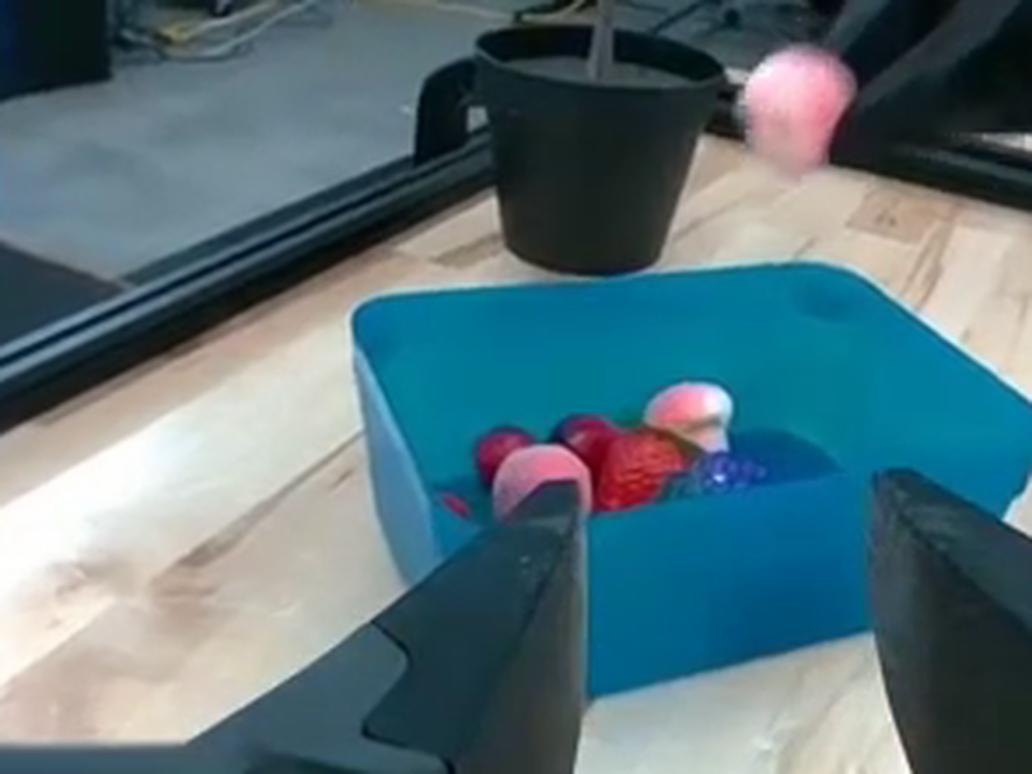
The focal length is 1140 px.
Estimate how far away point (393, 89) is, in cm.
380.1
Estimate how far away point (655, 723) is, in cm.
30.4
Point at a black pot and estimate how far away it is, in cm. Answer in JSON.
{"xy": [592, 141], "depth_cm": 51.7}
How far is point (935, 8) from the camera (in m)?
0.358
